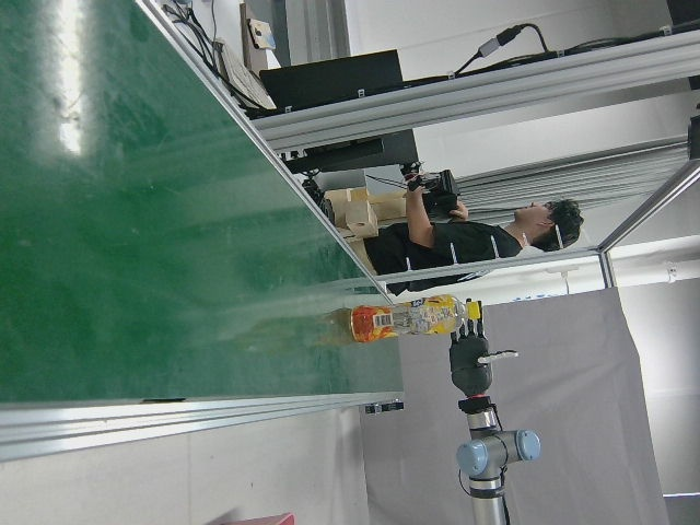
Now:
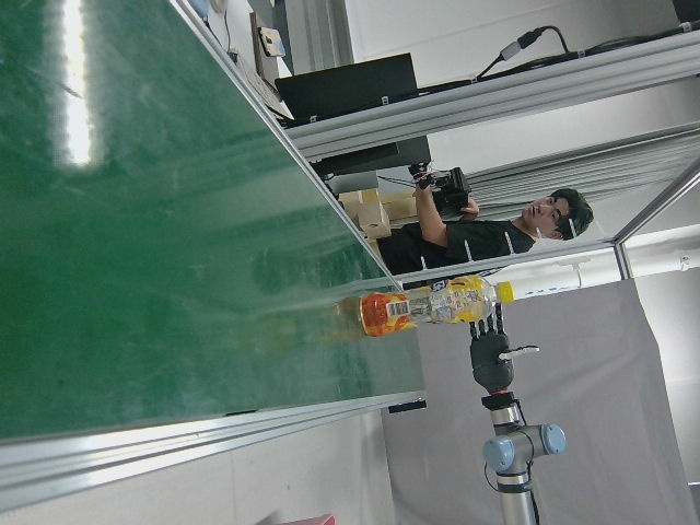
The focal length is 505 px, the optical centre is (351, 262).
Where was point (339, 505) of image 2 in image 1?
[308, 505]
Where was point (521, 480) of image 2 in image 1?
[493, 485]
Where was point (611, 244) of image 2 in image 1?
[596, 252]
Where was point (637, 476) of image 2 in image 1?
[612, 485]
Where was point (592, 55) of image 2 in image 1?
[571, 55]
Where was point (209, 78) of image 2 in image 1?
[149, 50]
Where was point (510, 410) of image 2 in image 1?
[486, 415]
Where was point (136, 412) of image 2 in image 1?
[13, 392]
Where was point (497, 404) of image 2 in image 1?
[473, 407]
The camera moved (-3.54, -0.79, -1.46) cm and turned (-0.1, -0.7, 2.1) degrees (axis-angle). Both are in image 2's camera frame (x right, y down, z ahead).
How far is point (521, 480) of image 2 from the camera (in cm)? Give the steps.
Same point in image 1: (493, 485)
Lens distortion: small
Corrected for the turn = (493, 485) rotated by (0.1, 0.7, -2.1) degrees = (508, 479)
Parallax in x = 508 - 521 = -13 px
Pixels from centre = 508 - 351 = 157 px
Depth = (focal length × move right - pixels from centre × move ahead) / parallax = (505 × (-3.54) - 157 × (-1.46)) / (-13) = (-1787.7 - (-229.22)) / (-13) = -1558.48 / (-13) = 119.9 cm
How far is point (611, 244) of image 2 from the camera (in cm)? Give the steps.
Same point in image 1: (596, 252)
Lens distortion: small
Corrected for the turn = (596, 252) rotated by (0.1, 0.7, -2.1) degrees = (603, 242)
Parallax in x = 603 - 611 = -8 px, too small to triangulate
Depth ≈ 172.2 cm
